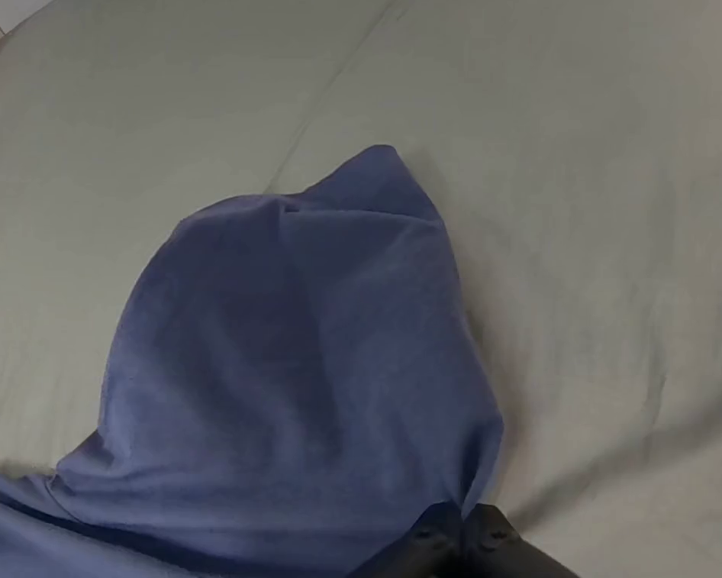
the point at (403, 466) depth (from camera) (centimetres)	13.0
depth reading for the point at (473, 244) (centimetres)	15.8
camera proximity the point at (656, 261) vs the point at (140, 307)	point at (656, 261)
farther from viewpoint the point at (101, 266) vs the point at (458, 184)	point at (101, 266)
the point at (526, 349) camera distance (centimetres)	13.7
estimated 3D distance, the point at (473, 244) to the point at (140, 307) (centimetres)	13.1
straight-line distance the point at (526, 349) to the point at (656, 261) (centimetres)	6.5
